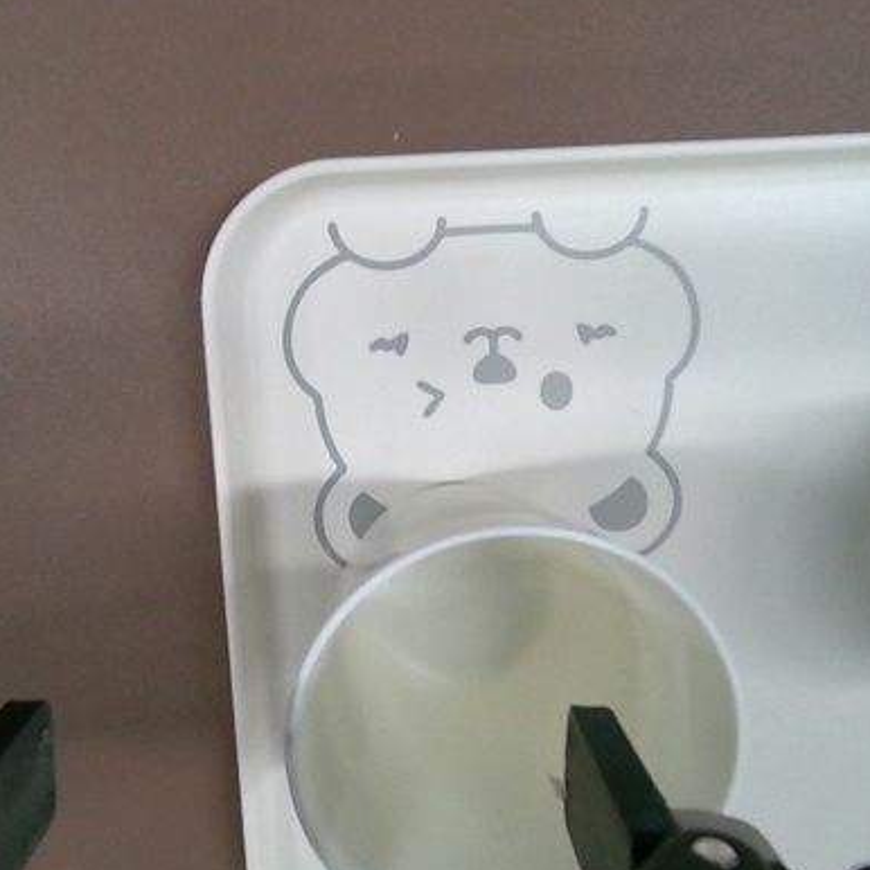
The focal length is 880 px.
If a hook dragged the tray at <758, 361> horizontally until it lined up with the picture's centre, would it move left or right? left
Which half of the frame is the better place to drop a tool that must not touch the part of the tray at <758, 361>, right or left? left
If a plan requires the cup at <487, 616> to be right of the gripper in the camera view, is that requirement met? yes
